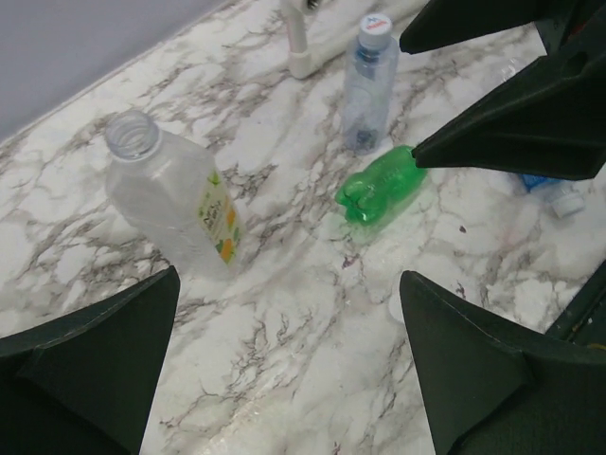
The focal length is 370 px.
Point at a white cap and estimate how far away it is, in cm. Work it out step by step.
Location: (375, 26)
Edges: (360, 31), (391, 31)
Apparent size = 391 - 360 = 31 px
True size: about 3.0 cm
Depth = focal length * true size / apparent size = 370 * 3.0 / 31 = 35.8 cm
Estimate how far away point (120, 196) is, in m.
0.30
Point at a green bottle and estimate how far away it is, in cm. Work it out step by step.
Location: (371, 191)
Edges: (368, 166), (393, 205)
Apparent size = sqrt((393 - 368)^2 + (205 - 166)^2) = 46 px
True size: about 5.5 cm
Depth = focal length * true size / apparent size = 370 * 5.5 / 46 = 44.2 cm
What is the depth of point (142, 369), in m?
0.12
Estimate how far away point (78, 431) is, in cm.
8.3
